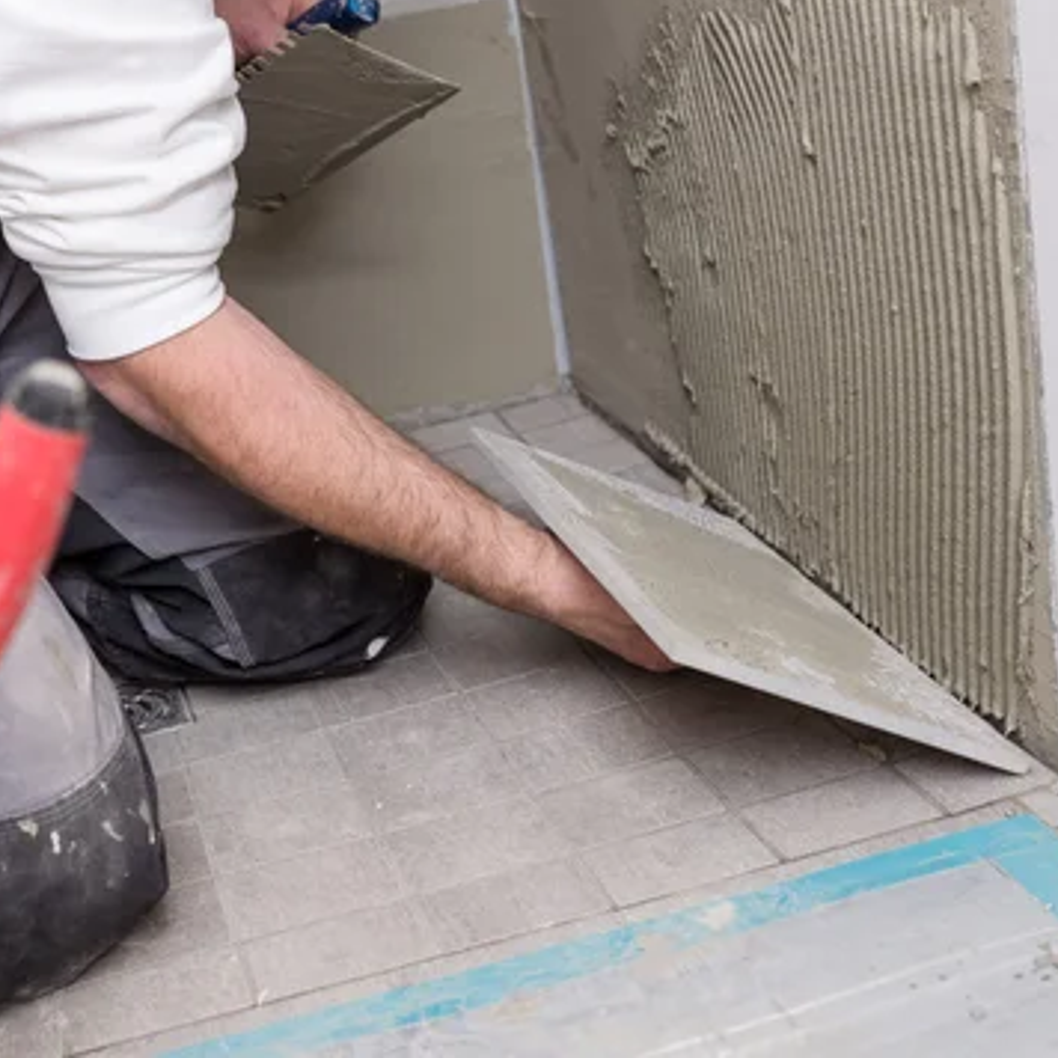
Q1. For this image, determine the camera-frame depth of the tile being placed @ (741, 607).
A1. ~1.76 metres

